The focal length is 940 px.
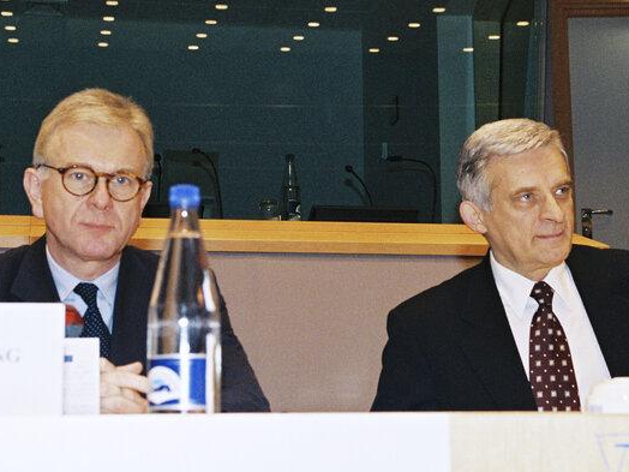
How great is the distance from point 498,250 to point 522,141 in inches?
8.4

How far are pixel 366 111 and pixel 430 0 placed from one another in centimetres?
57

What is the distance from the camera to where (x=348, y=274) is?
2602mm

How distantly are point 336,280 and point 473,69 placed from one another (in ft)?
6.05

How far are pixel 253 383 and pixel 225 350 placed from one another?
11 centimetres

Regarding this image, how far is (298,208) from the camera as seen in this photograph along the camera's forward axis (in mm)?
4206

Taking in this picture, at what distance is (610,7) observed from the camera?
5.02 meters

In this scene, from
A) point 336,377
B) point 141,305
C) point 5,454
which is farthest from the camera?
point 336,377

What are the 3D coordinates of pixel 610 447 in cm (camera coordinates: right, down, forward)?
(22, 16, 71)

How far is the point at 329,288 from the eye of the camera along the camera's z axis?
257 centimetres

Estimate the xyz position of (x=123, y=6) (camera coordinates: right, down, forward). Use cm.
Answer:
(-87, -104, 428)

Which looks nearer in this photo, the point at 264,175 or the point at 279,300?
the point at 279,300

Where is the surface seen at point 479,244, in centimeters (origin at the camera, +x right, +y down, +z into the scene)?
(46, 2, 265)

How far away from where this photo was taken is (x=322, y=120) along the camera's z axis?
14.2 feet

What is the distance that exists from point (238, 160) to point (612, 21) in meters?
2.26

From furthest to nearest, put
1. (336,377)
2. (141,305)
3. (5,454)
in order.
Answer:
(336,377) → (141,305) → (5,454)

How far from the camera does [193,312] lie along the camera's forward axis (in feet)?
3.34

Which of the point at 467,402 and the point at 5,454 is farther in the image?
the point at 467,402

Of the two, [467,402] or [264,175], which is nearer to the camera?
[467,402]

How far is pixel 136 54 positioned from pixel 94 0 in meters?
0.30

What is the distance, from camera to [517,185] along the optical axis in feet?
5.86

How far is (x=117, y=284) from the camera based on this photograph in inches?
65.0

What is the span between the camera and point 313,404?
2.47 metres
